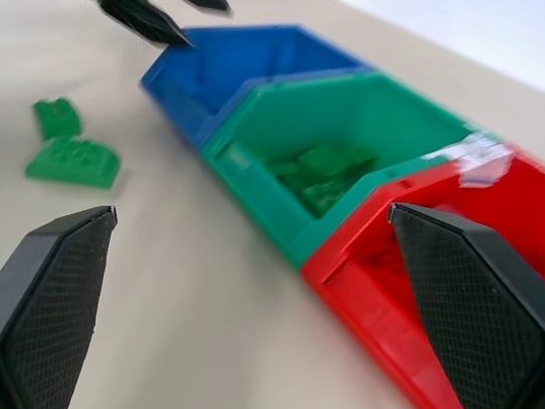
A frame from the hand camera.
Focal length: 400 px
Determine the distance from the red block located at (x=357, y=272) to the green block located at (x=84, y=161). [mm] Answer: 202
What would the green block located at (x=84, y=161) measure tip to tip, in mm? Answer: 58
Depth estimate for the green block located at (x=84, y=161), please. [mm] Answer: 291
